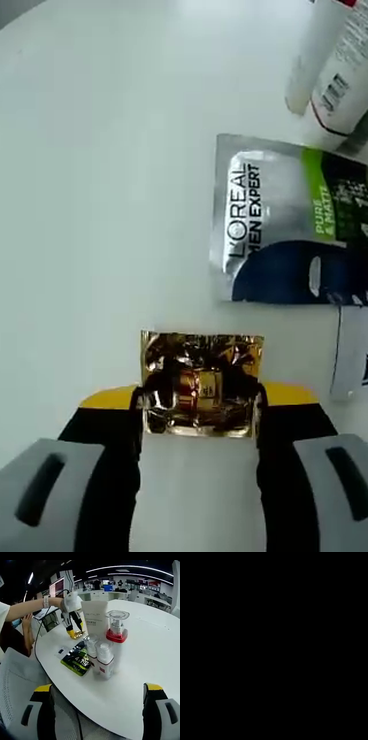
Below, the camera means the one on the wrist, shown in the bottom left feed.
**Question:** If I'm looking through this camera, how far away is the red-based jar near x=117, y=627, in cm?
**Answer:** I'd say 12.9cm.

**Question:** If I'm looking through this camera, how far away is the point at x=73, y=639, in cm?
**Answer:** I'd say 38.1cm.

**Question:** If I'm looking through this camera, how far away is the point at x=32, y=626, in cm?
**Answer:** I'd say 117.7cm.

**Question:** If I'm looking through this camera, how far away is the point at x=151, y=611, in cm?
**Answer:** I'd say 53.0cm.

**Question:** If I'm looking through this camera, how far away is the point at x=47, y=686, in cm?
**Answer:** I'd say 9.1cm.

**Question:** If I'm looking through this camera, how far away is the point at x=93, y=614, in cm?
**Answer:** I'd say 14.3cm.

